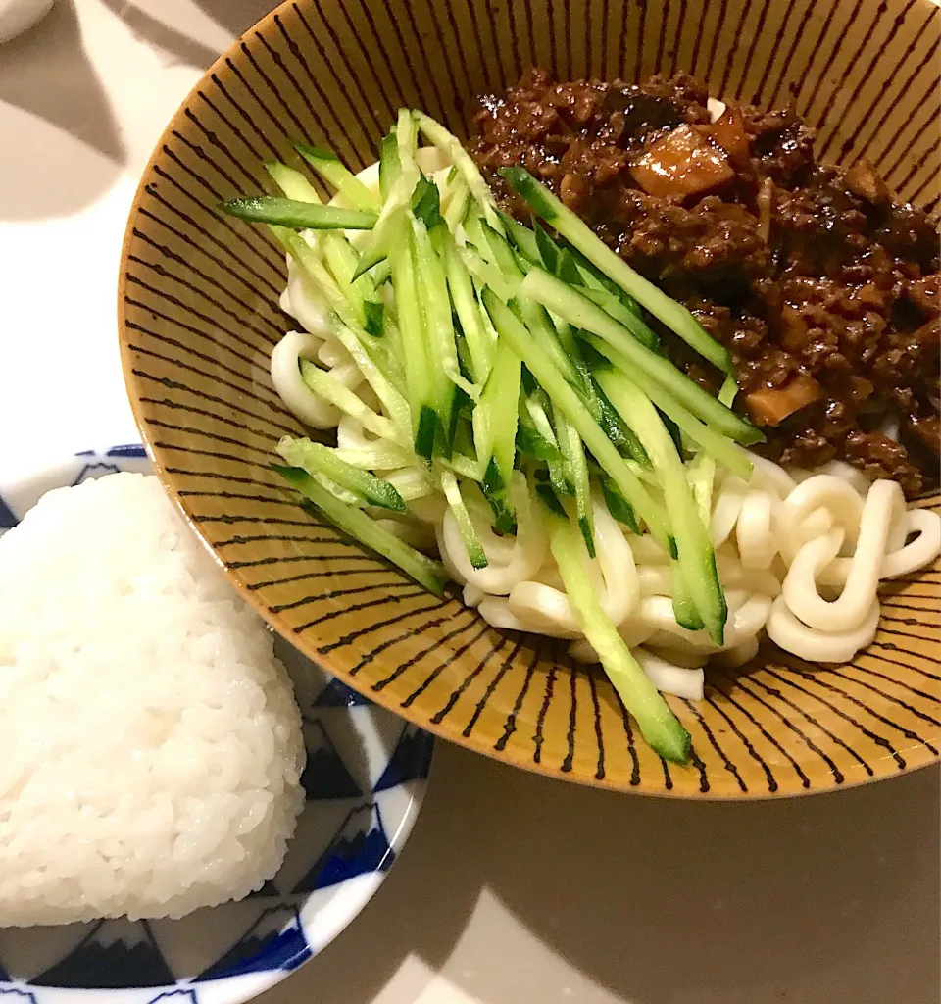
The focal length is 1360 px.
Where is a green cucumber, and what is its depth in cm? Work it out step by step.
Pixel: (674, 502)
Endpoints: (622, 374), (722, 638)
Apparent size = √((722 - 622)² + (638 - 374)²) = 282 px
Actual size ≈ 5.8 cm
Distance from the camera = focal length × actual size / apparent size = 1360 × 5.8 / 282 = 28.0 cm
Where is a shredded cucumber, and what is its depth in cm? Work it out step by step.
Pixel: (578, 417)
Endpoints: (485, 292), (674, 547)
Apparent size = √((674 - 485)² + (547 - 292)²) = 317 px
Actual size ≈ 6.5 cm
Distance from the camera = focal length × actual size / apparent size = 1360 × 6.5 / 317 = 27.9 cm
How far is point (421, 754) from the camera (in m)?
0.304
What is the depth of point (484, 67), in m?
0.322
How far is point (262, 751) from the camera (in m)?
0.299
